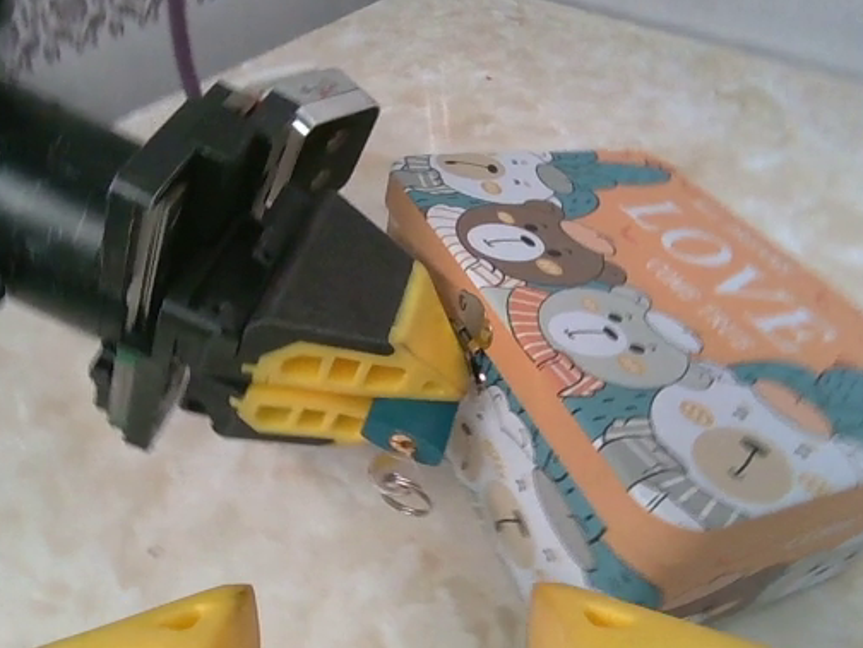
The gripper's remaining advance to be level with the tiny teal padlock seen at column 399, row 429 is 0.095 m.
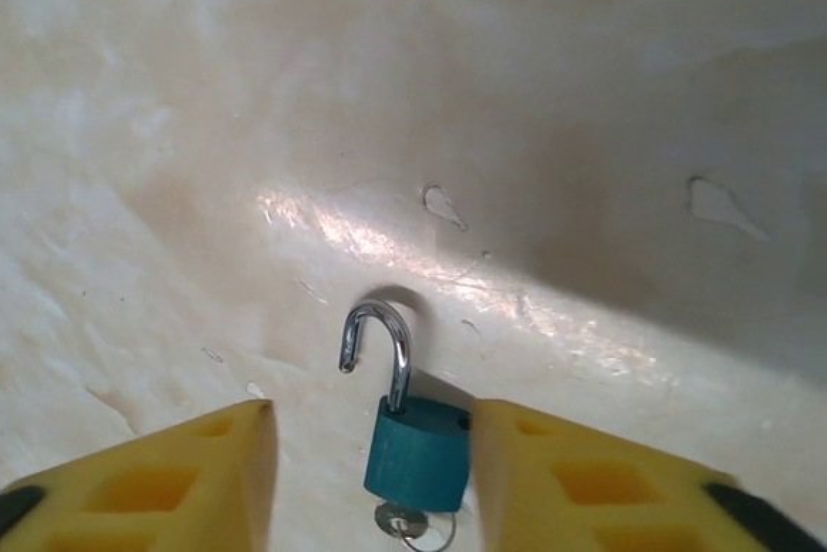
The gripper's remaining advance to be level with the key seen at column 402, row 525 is 0.027 m.
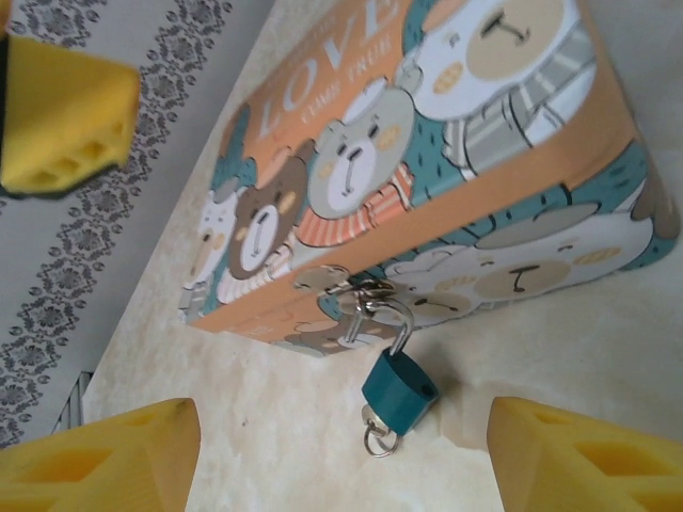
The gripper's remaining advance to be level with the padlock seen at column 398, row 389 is 0.044 m.
